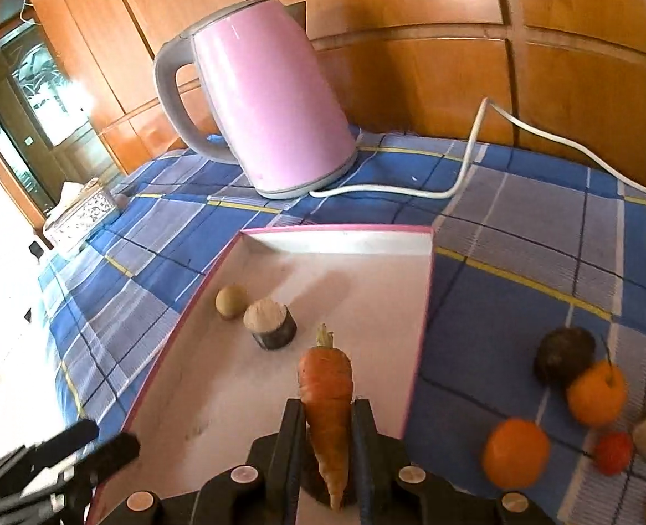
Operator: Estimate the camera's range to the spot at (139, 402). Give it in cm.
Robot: 21 cm
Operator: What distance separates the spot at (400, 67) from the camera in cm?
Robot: 40 cm
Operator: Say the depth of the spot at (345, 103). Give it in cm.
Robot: 50 cm
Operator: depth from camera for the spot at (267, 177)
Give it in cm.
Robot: 39 cm
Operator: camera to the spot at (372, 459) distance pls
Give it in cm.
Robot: 8 cm
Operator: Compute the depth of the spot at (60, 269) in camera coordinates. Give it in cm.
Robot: 59 cm
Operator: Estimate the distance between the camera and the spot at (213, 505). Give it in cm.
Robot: 6 cm
